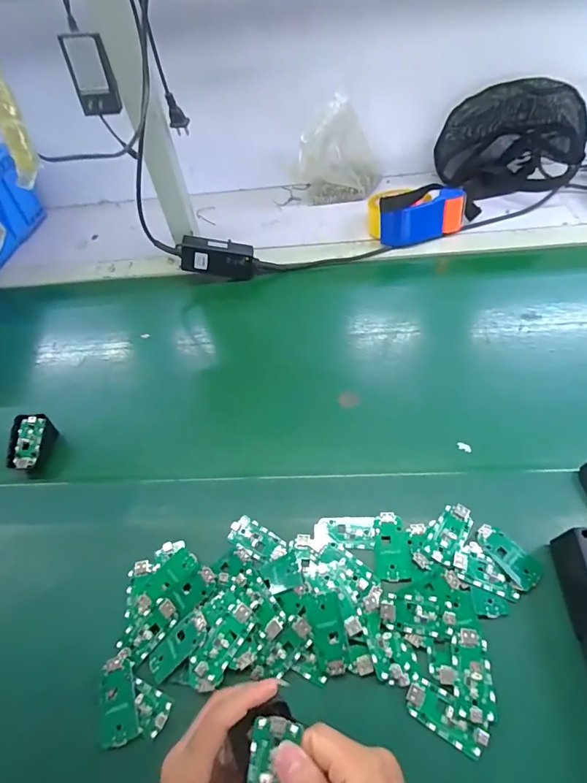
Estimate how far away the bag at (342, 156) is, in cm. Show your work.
Opposite edges: (337, 94), (337, 204)
True span ≈ 20.5 cm
Span in the image = 204 - 94 = 110 px
Focal length ≈ 430 px
Distance = focal length · true span / span in the image = 430 · 20.5 / 110 = 80.1 cm
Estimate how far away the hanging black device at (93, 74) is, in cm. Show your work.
Opposite edges: (77, 32), (105, 115)
True span ≈ 11.3 cm
Span in the image = √((105 - 77)² + (115 - 32)²) = 88 px
Distance = focal length · true span / span in the image = 430 · 11.3 / 88 = 55.2 cm
